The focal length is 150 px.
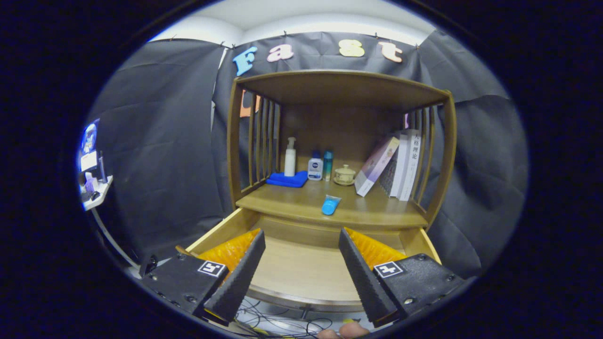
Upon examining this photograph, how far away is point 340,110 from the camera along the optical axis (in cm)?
58.4

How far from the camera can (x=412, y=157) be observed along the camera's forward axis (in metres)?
0.400

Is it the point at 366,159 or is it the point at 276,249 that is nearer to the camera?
the point at 276,249

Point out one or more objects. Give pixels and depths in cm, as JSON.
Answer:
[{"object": "blue tube", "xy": [330, 205], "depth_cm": 34.4}, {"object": "slim teal bottle", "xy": [328, 165], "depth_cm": 60.8}, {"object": "folded blue cloth", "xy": [287, 179], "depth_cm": 54.9}, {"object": "small lidded ceramic cup", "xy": [345, 174], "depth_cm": 55.3}, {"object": "white pump bottle", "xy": [290, 157], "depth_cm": 61.9}, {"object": "pulled-out drawer", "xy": [301, 270], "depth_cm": 27.7}]

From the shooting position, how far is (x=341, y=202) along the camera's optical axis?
419mm

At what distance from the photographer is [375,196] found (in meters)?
0.473

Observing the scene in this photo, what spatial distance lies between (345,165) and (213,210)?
1.184 metres

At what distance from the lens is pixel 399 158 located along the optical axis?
17.16 inches

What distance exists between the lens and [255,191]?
0.460 meters

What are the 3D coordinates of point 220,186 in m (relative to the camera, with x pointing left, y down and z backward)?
(0.710, 0.139, -1.113)

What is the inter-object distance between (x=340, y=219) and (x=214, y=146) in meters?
1.135

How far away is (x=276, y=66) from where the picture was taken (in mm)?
896

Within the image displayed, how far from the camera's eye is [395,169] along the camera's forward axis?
1.478 feet

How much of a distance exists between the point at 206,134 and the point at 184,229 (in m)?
0.893

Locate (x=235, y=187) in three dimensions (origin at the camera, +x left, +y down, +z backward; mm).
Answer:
(187, 47, -372)

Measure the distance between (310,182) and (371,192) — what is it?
23.5cm

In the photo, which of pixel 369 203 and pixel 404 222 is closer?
pixel 404 222

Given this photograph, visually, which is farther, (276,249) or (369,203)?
(369,203)
